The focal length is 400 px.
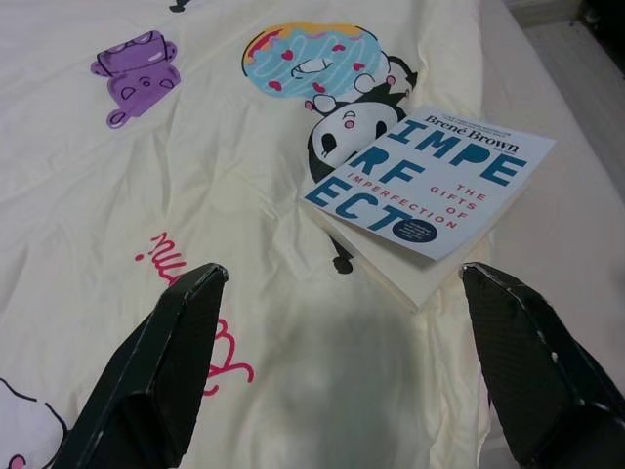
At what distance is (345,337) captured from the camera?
299 millimetres

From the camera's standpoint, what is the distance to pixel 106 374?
0.229 ft

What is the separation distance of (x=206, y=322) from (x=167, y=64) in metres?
0.405

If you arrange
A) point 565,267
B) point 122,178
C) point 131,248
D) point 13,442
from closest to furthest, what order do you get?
point 13,442 → point 131,248 → point 122,178 → point 565,267

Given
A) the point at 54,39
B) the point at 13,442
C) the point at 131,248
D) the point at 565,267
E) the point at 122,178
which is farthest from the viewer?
the point at 54,39

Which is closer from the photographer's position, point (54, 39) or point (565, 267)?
point (565, 267)

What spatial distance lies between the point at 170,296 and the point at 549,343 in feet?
0.251

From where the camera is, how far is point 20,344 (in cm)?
28.0

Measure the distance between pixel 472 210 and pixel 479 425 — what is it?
16.6 centimetres

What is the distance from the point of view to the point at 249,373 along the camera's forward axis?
28.2cm

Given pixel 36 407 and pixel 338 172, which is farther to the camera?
pixel 338 172

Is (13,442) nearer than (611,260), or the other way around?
(13,442)

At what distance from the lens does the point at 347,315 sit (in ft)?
1.014

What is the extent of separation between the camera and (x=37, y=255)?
0.312 m

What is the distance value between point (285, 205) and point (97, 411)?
0.298m

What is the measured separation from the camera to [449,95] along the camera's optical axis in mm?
435

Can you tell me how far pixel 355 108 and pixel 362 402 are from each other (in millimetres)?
277

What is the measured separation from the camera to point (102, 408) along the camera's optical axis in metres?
0.064

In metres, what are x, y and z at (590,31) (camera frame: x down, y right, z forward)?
(-0.514, 0.681, 0.998)

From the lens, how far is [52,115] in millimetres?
388

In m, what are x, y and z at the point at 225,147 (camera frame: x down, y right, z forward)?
(-0.083, -0.086, 0.369)

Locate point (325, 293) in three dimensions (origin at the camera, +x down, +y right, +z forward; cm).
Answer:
(4.5, 0.6, 31.6)

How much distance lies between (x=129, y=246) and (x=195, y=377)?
26.4cm
